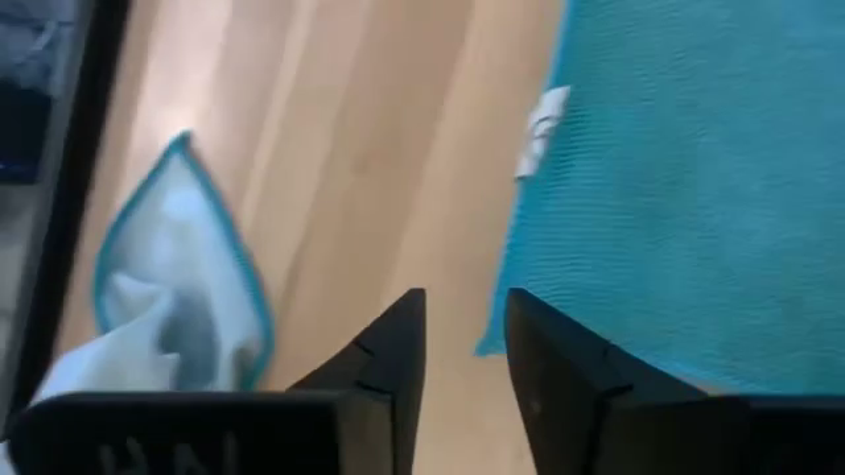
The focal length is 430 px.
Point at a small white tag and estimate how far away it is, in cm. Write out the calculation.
Location: (547, 114)
Edge pixels: (516, 175), (560, 87)
Size in pixels = √((560 − 516)² + (175 − 87)²) = 98 px
Actual size ≈ 3.2 cm
Depth = focal length × actual size ÷ size in pixels = 430 × 3.2 ÷ 98 = 14.0 cm
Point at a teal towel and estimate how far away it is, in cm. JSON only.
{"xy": [676, 242], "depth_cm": 12.3}
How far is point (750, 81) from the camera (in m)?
0.117
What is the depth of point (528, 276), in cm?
14.3
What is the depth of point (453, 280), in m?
0.155
